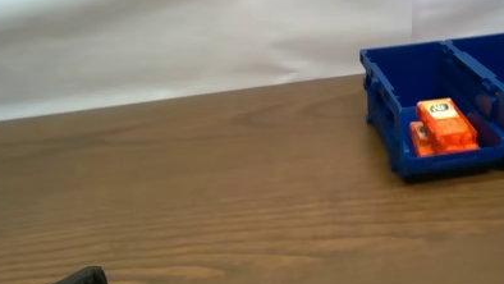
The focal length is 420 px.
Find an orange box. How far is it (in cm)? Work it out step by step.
Position in the image: (453, 133)
Edges: (429, 134), (464, 117)
Span in the image = sqrt((464 - 429)^2 + (134 - 117)^2) = 39 px
Actual span ≈ 3.8 cm
Depth = focal length * actual span / span in the image = 420 * 3.8 / 39 = 40.9 cm
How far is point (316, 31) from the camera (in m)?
0.58
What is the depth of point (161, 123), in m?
0.56
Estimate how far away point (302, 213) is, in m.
0.37
